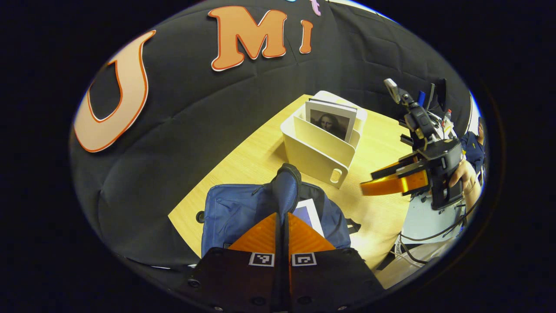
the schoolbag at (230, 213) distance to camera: 34.2 cm
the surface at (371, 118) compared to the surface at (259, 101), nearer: the surface at (259, 101)
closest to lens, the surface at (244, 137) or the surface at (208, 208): the surface at (208, 208)
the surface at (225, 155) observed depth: 59.3 cm
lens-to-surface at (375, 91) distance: 93.2 cm
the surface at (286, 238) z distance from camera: 9.2 cm
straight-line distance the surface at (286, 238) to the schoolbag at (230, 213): 30.1 cm
